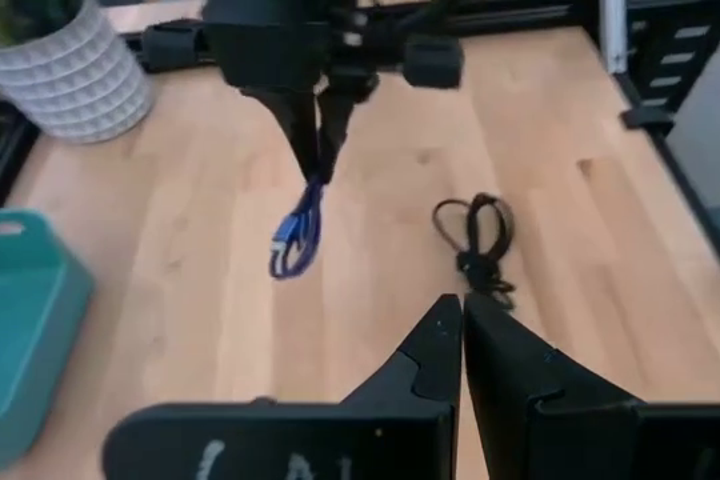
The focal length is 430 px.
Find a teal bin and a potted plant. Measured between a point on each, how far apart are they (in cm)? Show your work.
Teal bin: at (40, 282), depth ~ 40.7 cm
Potted plant: at (64, 68), depth ~ 43.9 cm
Difference across the image ~ 21.6 cm
Depth difference = 43.9 - 40.7 = 3.2 cm
Distance = sqrt(difference across the image**2 + depth difference**2) = sqrt(21.6**2 + 3.2**2) = 21.8 cm
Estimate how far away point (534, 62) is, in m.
0.57
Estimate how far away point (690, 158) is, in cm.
160.3
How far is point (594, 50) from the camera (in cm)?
58.3
